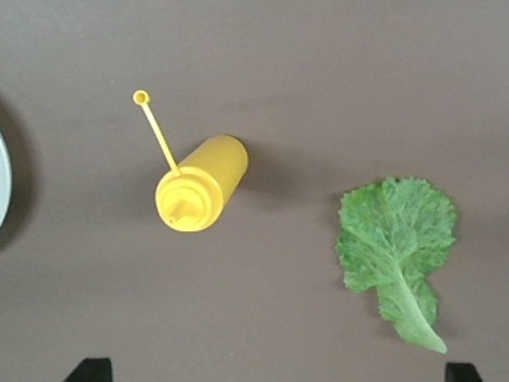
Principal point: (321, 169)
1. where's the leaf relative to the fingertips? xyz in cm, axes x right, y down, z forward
(8.1, -1.2, 35.9)
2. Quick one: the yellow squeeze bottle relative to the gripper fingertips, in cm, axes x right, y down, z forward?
(-7.6, -4.2, 21.8)
